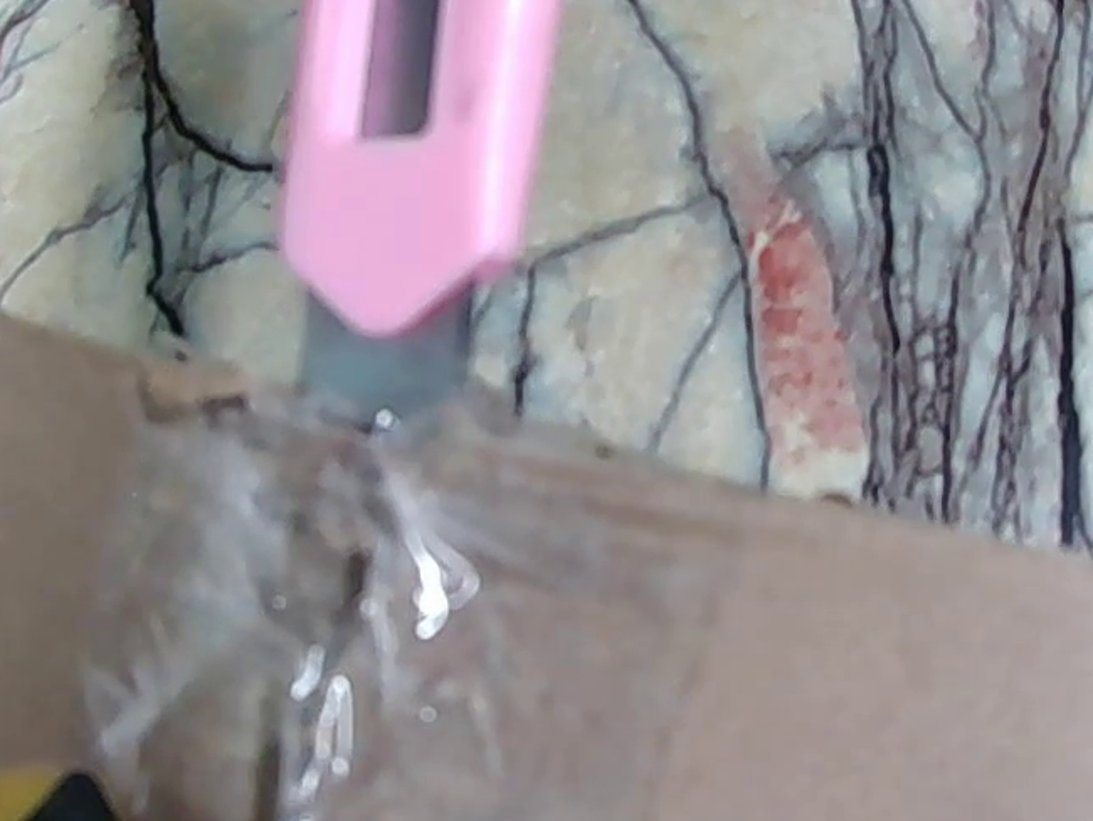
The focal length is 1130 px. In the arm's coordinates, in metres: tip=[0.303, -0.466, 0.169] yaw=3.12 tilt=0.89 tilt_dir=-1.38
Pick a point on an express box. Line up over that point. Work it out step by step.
Express box: at (757, 820)
Where the gripper would land: (531, 815)
Error right in the picture ≈ 0.021 m
Error up in the picture ≈ 0.000 m
Picture right, in the arm's axes = (cos(yaw), sin(yaw)) = (cos(3.12), sin(3.12)) = (-1.000, 0.022)
Picture up, in the arm's axes = (-sin(yaw), cos(yaw)) = (-0.022, -1.000)
Move = error right × picture right + error up × picture up = 0.021 × (-1.000, 0.022) + 0.000 × (-0.022, -1.000) = (-0.021, 0.000) m
Goal = tip + move = (0.303, -0.466) + (-0.021, 0.000) = (0.282, -0.466) m
Distance to move = √((-0.021)² + 0.000²) = 0.021 m
Already lined up (within 0.02 m)? 0.021 ≥ 0.02, so no
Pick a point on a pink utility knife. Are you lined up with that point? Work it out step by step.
Pink utility knife: at (436, 61)
Where the gripper would land: (531, 815)
Error right in the picture ≈ -0.002 m
Error up in the picture ≈ 0.064 m
Picture right, in the arm's axes = (cos(yaw), sin(yaw)) = (cos(3.12), sin(3.12)) = (-1.000, 0.022)
Picture up, in the arm's axes = (-sin(yaw), cos(yaw)) = (-0.022, -1.000)
Move = error right × picture right + error up × picture up = -0.002 × (-1.000, 0.022) + 0.064 × (-0.022, -1.000) = (0.001, -0.064) m
Goal = tip + move = (0.303, -0.466) + (0.001, -0.064) = (0.304, -0.530) m
Distance to move = √(0.001² + (-0.064)²) = 0.064 m
Lined up (within 0.02 m)? 0.064 ≥ 0.02, so no
